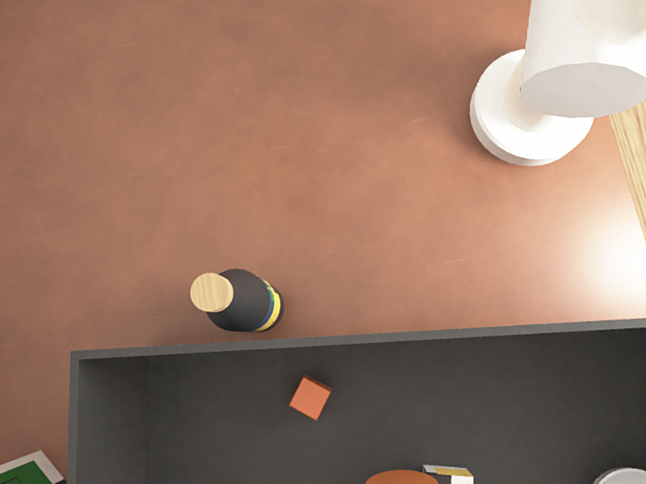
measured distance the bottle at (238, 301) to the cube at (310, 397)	188mm
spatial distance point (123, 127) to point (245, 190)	186mm
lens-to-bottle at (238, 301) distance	447mm
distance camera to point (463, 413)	600mm
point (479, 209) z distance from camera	643mm
